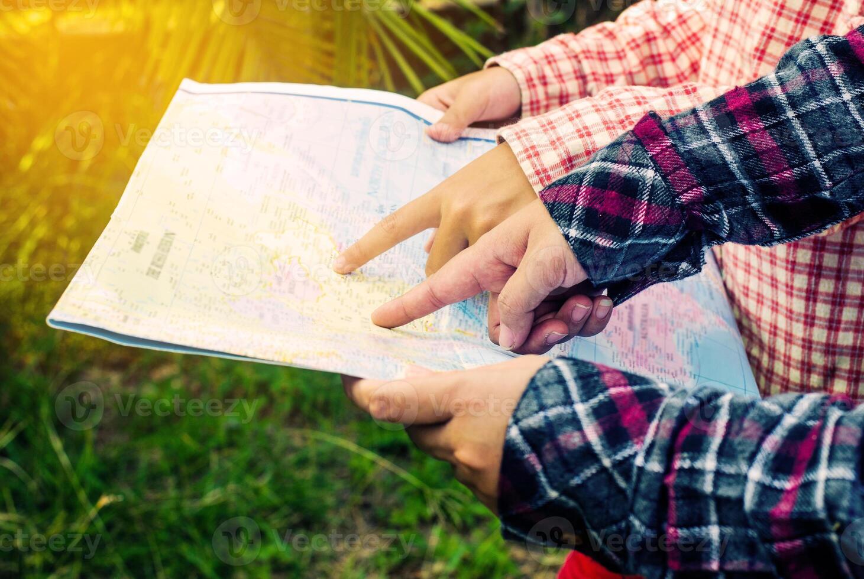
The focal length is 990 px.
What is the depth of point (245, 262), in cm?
75.0
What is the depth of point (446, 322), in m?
0.762
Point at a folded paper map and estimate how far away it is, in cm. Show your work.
Location: (286, 230)
Edge pixels: (120, 204), (737, 334)
Size in the image = √((737 - 120)² + (334 - 204)²) = 631 px
Physical size ≈ 49.0 cm
Distance = focal length · physical size / size in the image = 990 · 49.0 / 631 = 76.9 cm
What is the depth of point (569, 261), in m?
0.682
